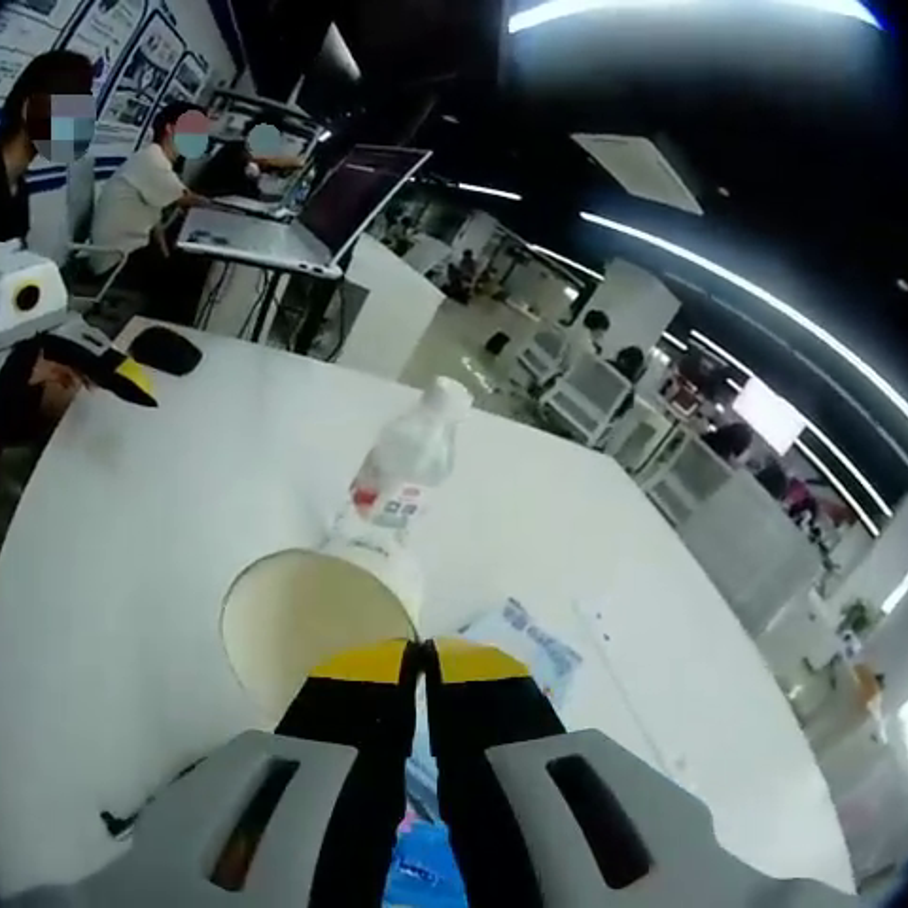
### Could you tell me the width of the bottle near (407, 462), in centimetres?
5.3

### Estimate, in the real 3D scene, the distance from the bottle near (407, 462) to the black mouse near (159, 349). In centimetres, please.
36.3

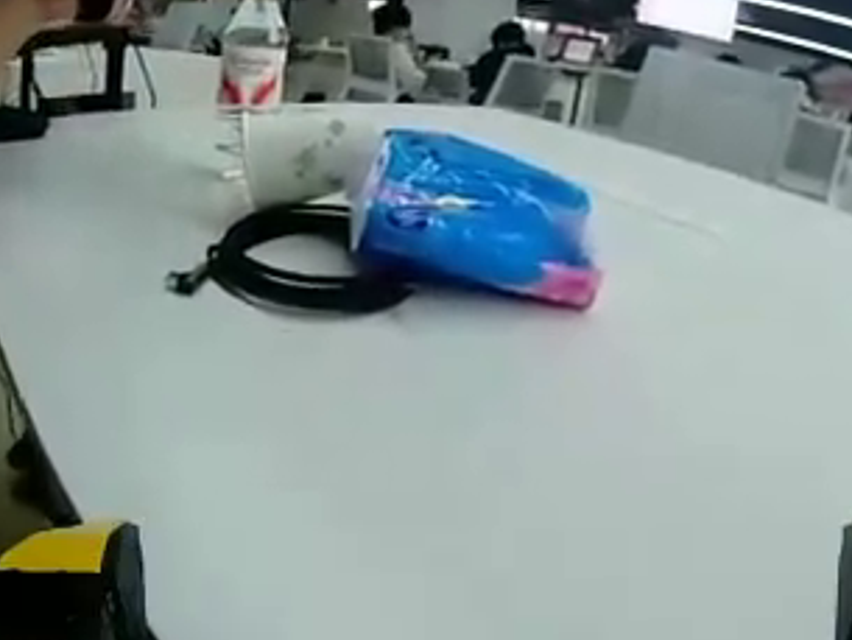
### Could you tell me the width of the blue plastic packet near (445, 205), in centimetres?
12.3

